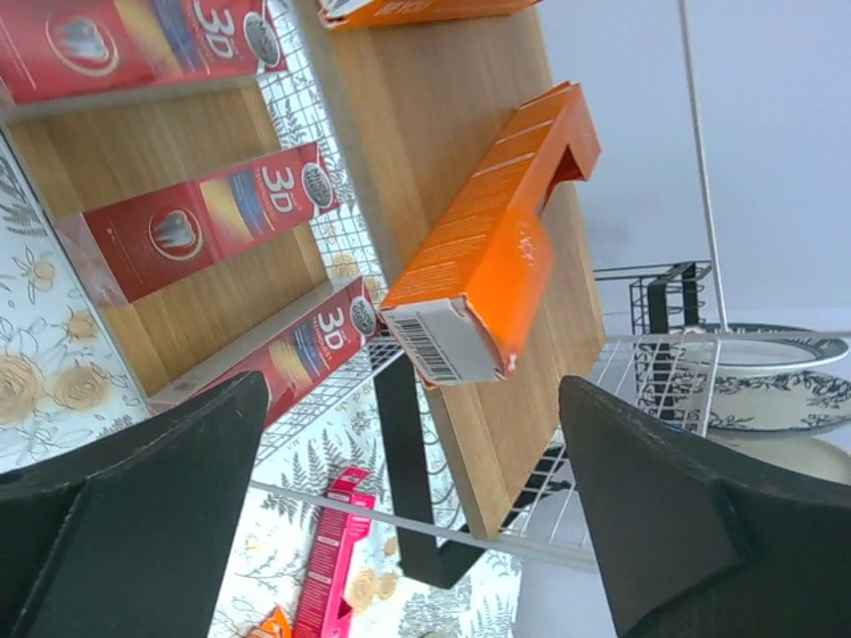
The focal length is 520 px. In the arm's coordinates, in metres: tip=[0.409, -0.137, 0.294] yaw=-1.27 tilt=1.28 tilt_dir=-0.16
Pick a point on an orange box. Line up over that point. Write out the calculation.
Orange box: at (486, 259)
Spot straight below the gripper: (33, 392)
Error right in the image: about 0.012 m
Error up in the image: about 0.037 m
Image right, in the arm's axes = (cos(yaw), sin(yaw)) = (cos(-1.27), sin(-1.27)) = (0.296, -0.955)
Image up, in the arm's axes = (-sin(yaw), cos(yaw)) = (0.955, 0.296)
Move = error right * image right + error up * image up = 0.012 * (0.296, -0.955) + 0.037 * (0.955, 0.296) = (0.039, -0.001) m
Goal = tip + move = (0.409, -0.137) + (0.039, -0.001) = (0.448, -0.138) m
Length of the move = sqrt(0.039^2 + (-0.001)^2) = 0.039 m
Already lined up (within 0.02 m)? 0.039 >= 0.02, so no
